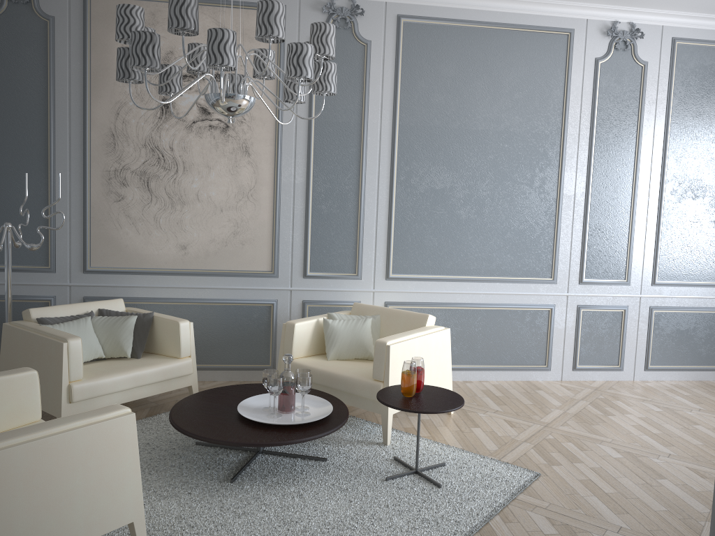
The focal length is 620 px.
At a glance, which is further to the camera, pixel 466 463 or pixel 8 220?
pixel 8 220

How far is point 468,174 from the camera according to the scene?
444 centimetres

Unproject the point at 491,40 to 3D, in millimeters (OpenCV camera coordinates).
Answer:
(948, -1532, 4366)

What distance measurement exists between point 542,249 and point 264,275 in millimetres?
2042

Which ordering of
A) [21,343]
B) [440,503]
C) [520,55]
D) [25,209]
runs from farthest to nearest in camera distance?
[520,55] > [25,209] > [21,343] > [440,503]

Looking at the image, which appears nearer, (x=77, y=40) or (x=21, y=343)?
(x=21, y=343)

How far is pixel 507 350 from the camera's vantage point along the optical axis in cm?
461

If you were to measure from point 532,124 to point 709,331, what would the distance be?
7.07ft

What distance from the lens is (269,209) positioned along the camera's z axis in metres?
4.27

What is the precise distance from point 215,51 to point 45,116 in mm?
2232

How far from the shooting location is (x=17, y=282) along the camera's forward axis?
409 cm

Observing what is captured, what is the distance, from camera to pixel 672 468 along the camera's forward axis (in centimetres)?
316

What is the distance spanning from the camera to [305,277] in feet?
14.2

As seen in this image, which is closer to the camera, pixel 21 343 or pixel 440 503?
pixel 440 503

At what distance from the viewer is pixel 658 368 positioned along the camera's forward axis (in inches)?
188

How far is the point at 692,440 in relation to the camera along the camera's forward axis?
357 centimetres

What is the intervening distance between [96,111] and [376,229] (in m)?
2.02

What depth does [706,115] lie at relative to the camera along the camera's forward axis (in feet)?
15.2

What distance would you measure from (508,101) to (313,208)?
1.59m

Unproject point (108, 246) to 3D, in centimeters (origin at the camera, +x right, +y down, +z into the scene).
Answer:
(-167, -7, 415)

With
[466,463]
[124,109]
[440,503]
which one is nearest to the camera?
[440,503]

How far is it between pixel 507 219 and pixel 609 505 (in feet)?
7.36

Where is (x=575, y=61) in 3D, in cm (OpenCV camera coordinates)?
(157, -141, 447)
